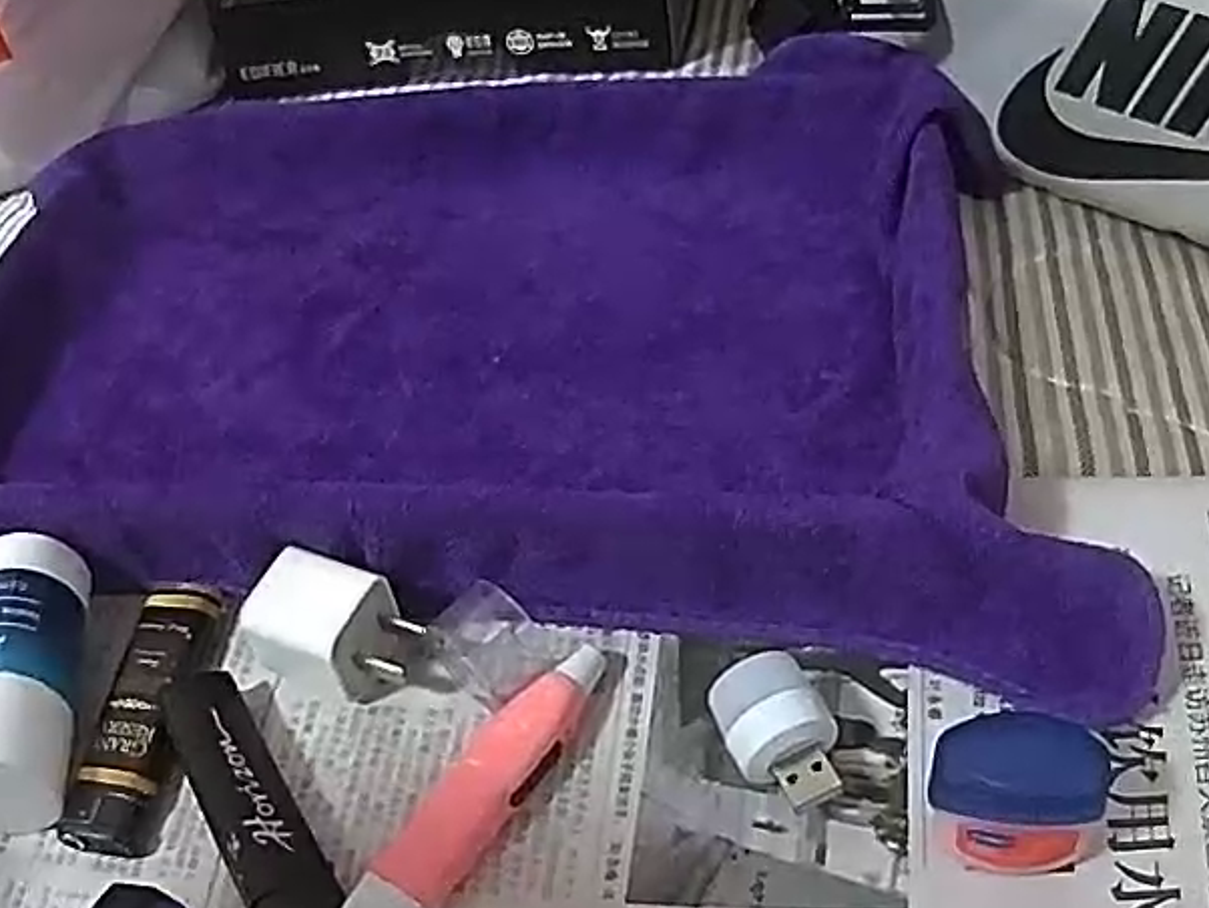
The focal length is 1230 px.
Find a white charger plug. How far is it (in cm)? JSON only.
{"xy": [322, 627], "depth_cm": 28.2}
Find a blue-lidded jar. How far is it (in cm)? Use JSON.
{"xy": [1019, 786], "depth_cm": 23.4}
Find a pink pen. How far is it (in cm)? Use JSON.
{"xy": [485, 802], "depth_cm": 26.5}
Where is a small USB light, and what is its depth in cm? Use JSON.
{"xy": [778, 720], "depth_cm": 26.0}
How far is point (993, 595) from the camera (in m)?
0.270
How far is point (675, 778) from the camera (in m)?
0.277
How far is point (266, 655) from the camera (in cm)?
29.3
